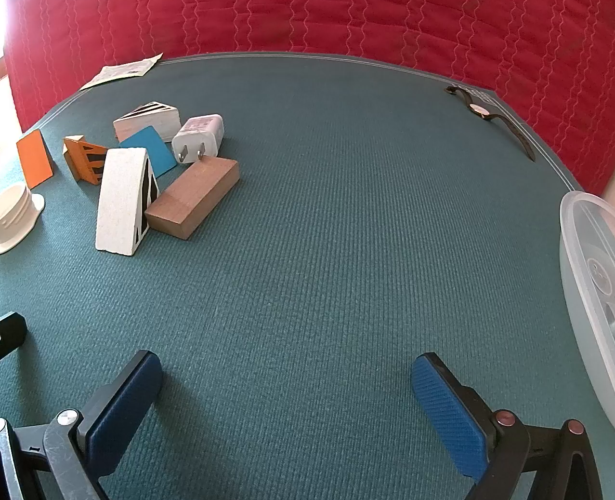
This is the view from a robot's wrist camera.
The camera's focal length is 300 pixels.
[request] Between the surface at <164, 33> and the brown block located at <192, 197>, which is nearer the lens?
[reply] The brown block located at <192, 197>
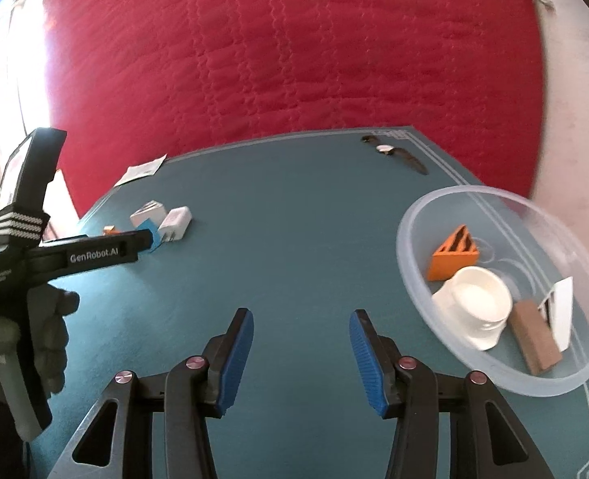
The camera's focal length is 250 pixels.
[request] Between the white cup located at <478, 302> and the red quilted bed located at <283, 63>, which is nearer the lens?
[reply] The white cup
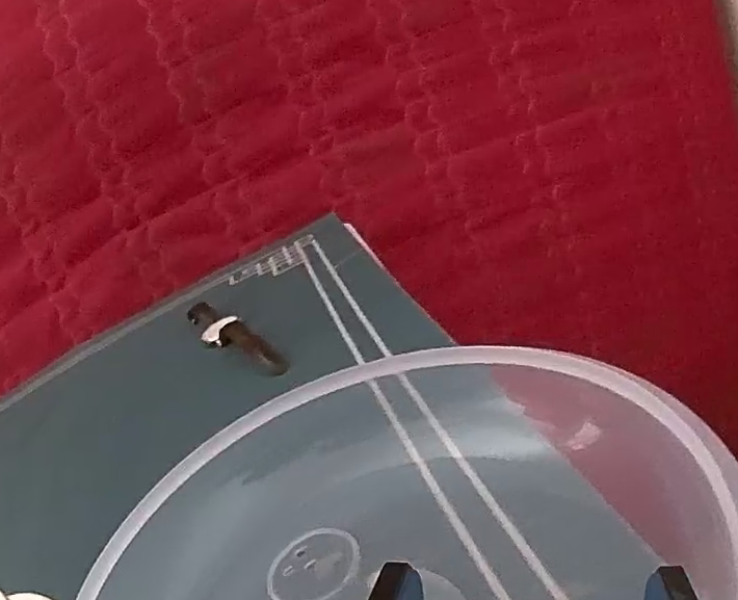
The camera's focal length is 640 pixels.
[request] Between the surface at <380, 325> and the surface at <341, 165>, which is nearer the lens?
[reply] The surface at <380, 325>
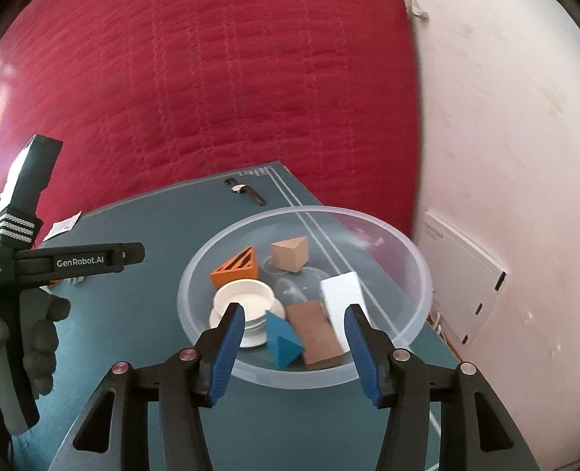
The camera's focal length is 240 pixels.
[request] Between the flat white box located at <463, 278> and the orange triangle located at <238, 272>, which is nearer the lens?
[reply] The orange triangle
